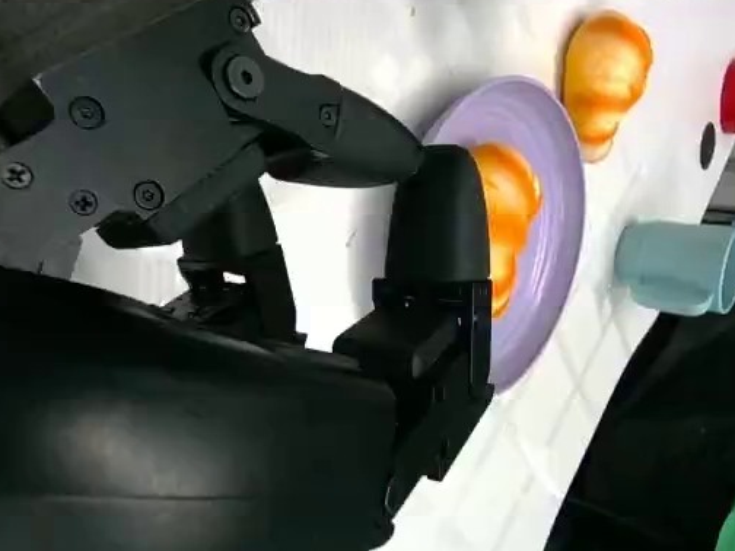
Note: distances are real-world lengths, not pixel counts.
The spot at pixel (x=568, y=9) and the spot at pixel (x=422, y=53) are 16.6 centimetres apart.
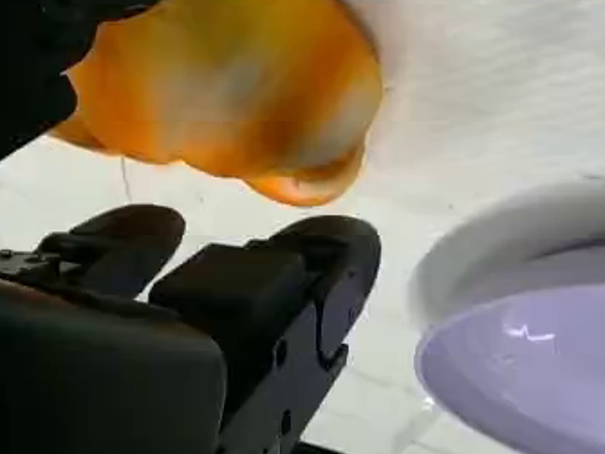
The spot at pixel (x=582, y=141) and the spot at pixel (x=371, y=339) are 18.6 centimetres apart.
